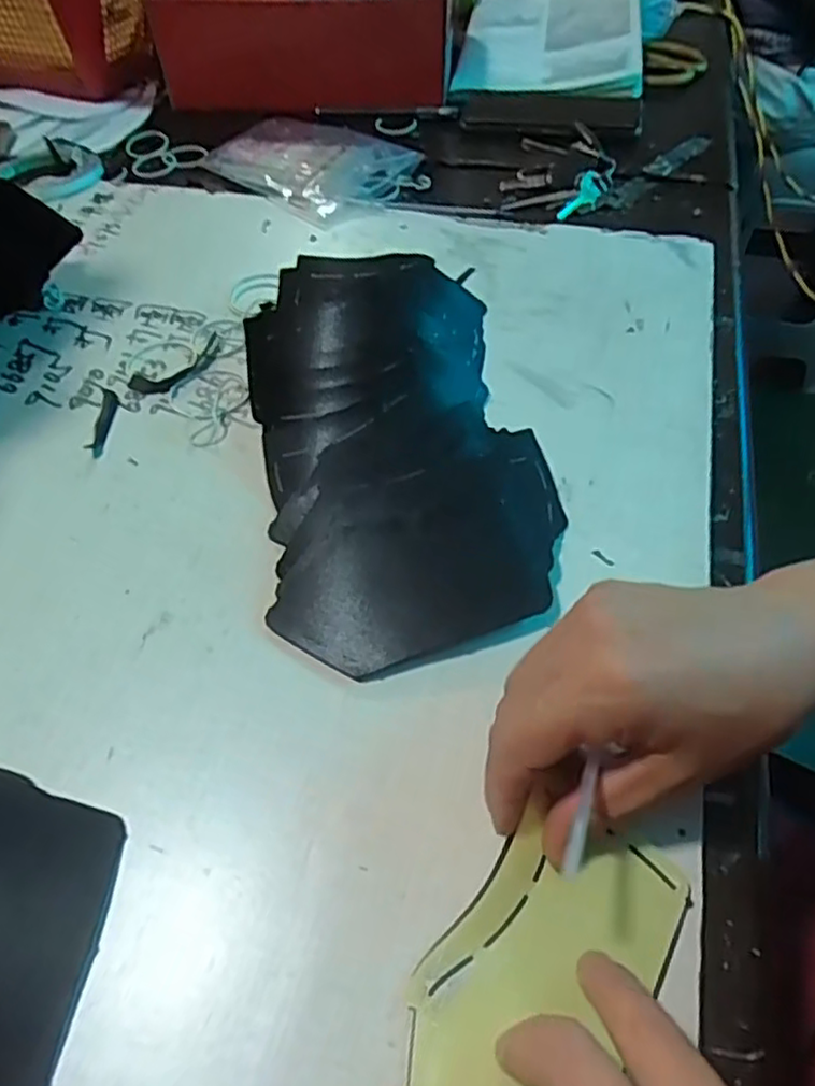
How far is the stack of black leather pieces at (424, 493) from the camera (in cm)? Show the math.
Edge pixels: (393, 253), (393, 673)
True span ~ 23.7 cm
Span in the image = 673 - 253 = 420 px
Focal length ~ 730 px
Depth = focal length * true span / span in the image = 730 * 23.7 / 420 = 41.2 cm
